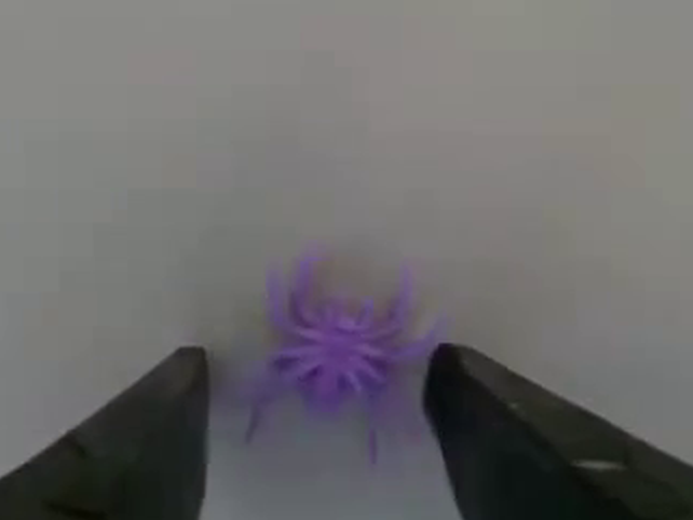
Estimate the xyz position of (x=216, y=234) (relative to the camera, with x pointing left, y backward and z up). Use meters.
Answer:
(0.019, -0.102, 0.004)

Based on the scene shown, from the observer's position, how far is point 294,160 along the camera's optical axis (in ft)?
0.33

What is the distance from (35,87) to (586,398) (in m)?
0.09

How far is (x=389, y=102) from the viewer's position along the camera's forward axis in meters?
0.10

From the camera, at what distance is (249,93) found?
100mm

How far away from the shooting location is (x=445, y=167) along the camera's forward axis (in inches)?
4.06

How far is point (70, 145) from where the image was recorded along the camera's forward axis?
9.8 centimetres

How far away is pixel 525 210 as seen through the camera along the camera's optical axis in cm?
10.5

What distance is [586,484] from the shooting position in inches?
2.78

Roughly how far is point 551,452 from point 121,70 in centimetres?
7.5

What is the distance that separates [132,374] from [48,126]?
0.128 feet

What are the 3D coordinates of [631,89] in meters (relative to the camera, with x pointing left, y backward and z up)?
(-0.040, -0.104, 0.024)

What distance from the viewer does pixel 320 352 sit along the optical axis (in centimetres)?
10.5

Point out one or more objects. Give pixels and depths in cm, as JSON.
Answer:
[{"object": "tiny purple spider", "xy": [335, 346], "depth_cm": 10.5}]

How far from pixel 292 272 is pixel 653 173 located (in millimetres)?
53
